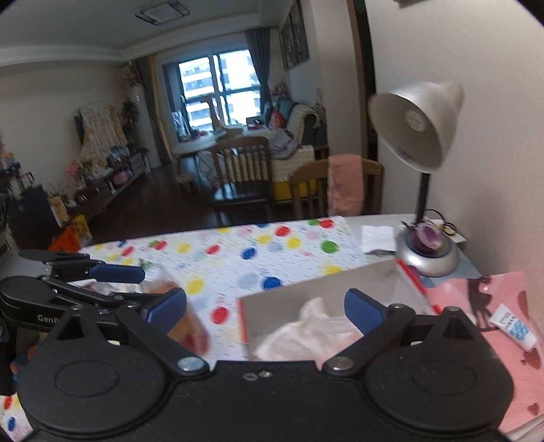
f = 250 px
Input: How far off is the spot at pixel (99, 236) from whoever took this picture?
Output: 258.3 centimeters
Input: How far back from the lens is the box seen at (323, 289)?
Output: 40.1 centimeters
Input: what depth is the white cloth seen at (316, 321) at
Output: 37.2 centimeters
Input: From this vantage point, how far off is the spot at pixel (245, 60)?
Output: 403.5 centimeters
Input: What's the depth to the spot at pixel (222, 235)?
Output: 74.2 centimeters
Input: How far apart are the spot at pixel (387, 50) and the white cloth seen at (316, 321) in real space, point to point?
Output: 99.3 centimeters
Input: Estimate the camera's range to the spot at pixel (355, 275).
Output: 39.9 centimeters
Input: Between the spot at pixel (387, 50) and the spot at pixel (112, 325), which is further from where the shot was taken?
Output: the spot at pixel (387, 50)
